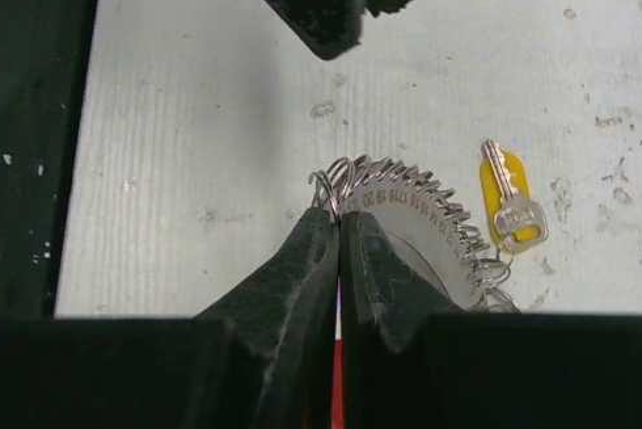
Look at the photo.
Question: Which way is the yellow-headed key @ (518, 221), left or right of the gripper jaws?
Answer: The answer is right.

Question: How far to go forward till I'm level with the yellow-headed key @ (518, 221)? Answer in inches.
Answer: 2.6 inches forward.

